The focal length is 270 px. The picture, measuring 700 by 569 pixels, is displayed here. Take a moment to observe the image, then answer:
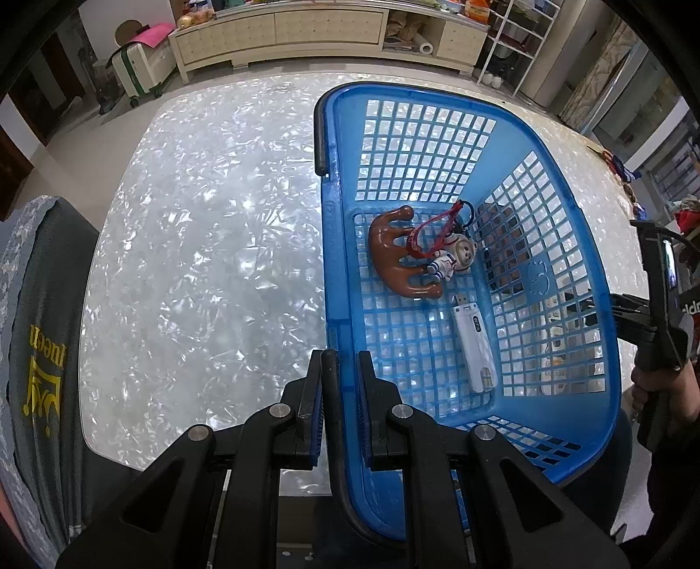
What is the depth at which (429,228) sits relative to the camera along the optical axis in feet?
0.872

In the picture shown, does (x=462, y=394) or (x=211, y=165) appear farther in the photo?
(x=211, y=165)

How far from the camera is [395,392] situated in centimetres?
8.8

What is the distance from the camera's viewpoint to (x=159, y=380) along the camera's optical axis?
21.0cm

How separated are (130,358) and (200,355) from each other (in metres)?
0.094

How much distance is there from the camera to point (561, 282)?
158mm

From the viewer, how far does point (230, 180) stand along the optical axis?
0.925 feet

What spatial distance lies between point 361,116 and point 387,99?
0.024 metres

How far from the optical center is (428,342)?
0.776ft

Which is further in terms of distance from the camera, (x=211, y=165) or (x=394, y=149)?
(x=211, y=165)

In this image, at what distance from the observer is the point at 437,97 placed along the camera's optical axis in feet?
0.516

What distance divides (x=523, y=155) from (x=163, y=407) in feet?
1.344

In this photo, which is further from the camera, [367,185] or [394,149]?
[367,185]

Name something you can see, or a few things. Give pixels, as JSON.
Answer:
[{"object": "cream cabinet", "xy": [285, 31]}, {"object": "suitcase", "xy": [140, 65]}]

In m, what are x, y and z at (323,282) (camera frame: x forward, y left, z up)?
(0.251, 0.020, 0.008)

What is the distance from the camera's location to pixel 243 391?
0.216 meters

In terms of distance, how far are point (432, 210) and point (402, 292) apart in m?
0.107

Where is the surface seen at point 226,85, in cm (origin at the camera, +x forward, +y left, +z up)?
(35.3, 21.9, 38.0)
